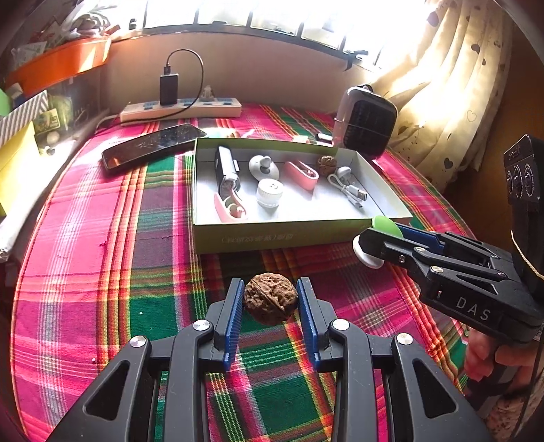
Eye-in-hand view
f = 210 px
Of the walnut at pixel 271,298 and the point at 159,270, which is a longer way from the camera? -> the point at 159,270
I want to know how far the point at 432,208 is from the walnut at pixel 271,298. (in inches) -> about 15.6 in
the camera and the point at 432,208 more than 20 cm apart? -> yep
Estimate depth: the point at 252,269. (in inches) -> about 6.7 in
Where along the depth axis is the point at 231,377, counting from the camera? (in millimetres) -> about 109 mm
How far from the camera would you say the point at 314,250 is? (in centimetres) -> about 19.7 cm
